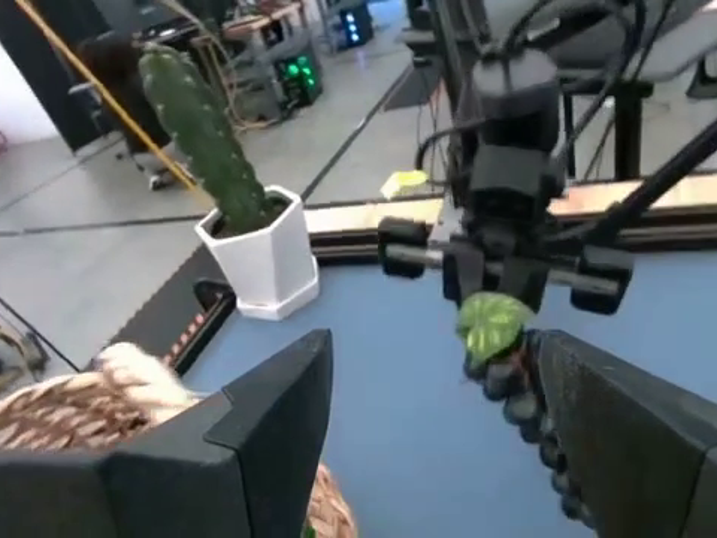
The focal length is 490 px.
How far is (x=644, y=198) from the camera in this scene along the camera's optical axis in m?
0.54

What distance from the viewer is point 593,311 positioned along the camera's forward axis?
13.84 inches

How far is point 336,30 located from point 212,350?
554.9 centimetres

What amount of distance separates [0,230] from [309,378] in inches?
199.19

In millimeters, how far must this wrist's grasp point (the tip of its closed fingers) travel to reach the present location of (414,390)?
408

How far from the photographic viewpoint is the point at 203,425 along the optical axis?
0.216 ft

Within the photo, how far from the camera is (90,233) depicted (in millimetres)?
3622

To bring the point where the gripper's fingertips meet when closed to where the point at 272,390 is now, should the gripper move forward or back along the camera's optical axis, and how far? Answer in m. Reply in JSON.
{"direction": "back", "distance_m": 0.032}

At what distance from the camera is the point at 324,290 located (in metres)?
0.70

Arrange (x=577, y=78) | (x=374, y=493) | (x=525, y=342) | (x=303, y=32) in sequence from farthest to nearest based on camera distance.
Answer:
(x=303, y=32), (x=577, y=78), (x=374, y=493), (x=525, y=342)

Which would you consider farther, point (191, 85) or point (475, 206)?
point (191, 85)

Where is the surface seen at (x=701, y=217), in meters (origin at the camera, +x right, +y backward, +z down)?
(0.422, -0.561, -0.064)

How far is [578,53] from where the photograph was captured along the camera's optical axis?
3.217ft

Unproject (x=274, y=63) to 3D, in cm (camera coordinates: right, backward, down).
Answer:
(-79.9, -470.4, -196.8)

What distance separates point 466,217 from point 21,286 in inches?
141.21

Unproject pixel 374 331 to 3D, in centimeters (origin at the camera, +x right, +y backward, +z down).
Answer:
(2.0, -59.6, 7.6)

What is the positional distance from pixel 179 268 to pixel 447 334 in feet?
7.95

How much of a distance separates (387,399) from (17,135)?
6579 millimetres

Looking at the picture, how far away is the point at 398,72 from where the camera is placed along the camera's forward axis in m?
4.92

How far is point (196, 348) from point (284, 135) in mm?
3814

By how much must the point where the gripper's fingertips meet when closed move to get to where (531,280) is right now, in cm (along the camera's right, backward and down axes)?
(10.2, -21.9, -1.2)

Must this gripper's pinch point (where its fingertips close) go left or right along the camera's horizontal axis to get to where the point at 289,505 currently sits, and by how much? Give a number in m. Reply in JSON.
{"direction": "left", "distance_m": 0.029}

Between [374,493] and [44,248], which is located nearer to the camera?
[374,493]

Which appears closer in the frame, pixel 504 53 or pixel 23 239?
pixel 504 53

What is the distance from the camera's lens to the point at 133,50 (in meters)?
3.92

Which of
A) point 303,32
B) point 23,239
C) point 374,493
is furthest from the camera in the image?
point 303,32

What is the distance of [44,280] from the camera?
10.431 ft
